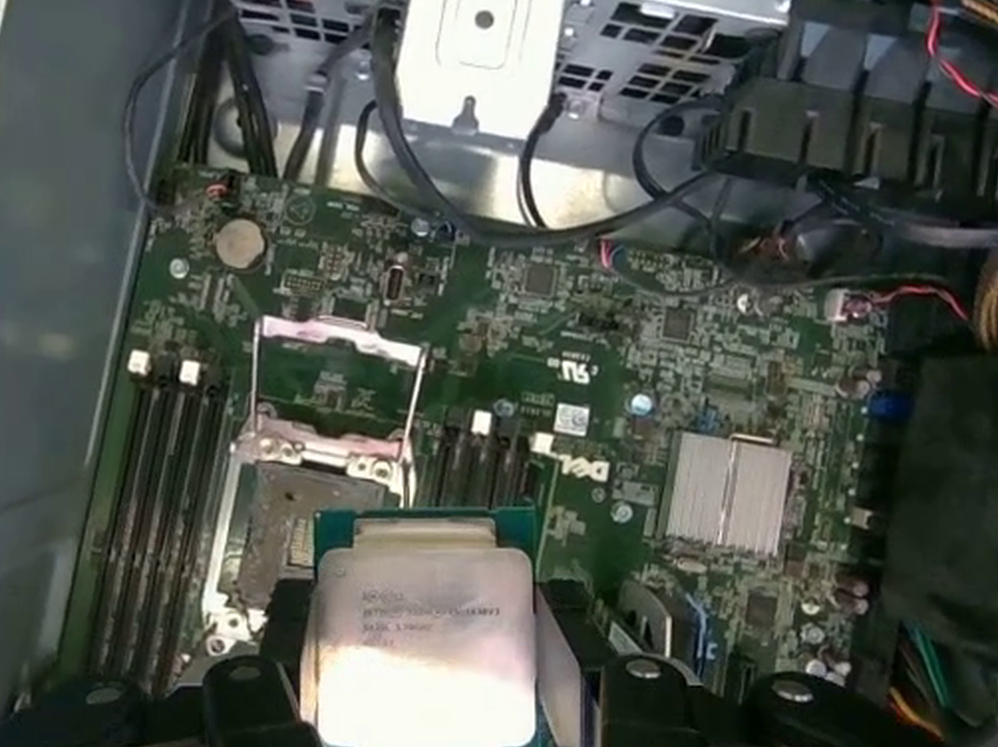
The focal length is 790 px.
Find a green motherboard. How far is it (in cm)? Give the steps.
Location: (680, 434)
Edge pixels: (107, 414), (850, 553)
Size in the image = √((850 − 107)² + (553 − 414)²) = 756 px
Physical size ≈ 30.4 cm
Depth = focal length × physical size / size in the image = 790 × 30.4 / 756 = 31.8 cm
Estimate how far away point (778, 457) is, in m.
0.308
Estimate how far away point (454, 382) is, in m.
0.320
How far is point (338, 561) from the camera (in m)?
0.157
